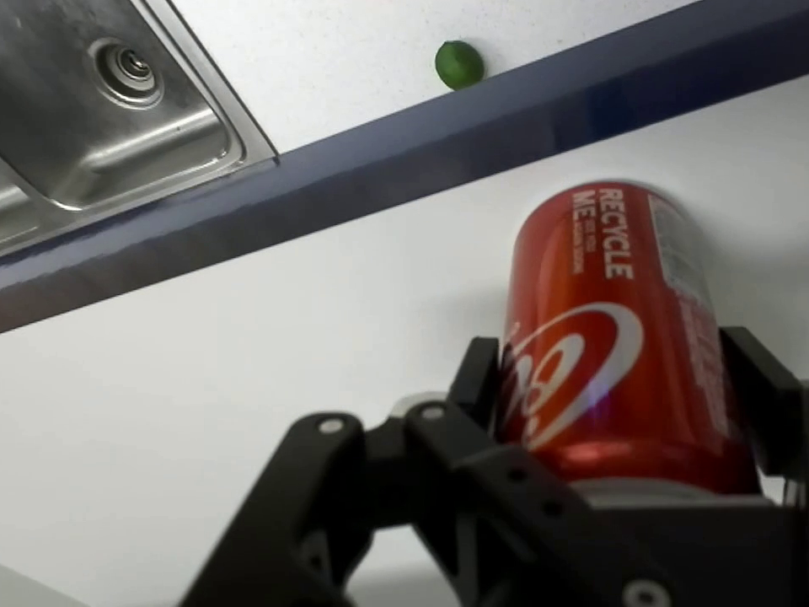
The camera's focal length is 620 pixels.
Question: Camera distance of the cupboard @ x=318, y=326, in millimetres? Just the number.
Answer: 226

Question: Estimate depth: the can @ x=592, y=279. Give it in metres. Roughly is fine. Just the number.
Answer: 0.15

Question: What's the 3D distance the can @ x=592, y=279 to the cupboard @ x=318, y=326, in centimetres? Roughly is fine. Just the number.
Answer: 12

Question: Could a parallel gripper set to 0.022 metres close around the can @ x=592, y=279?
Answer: no

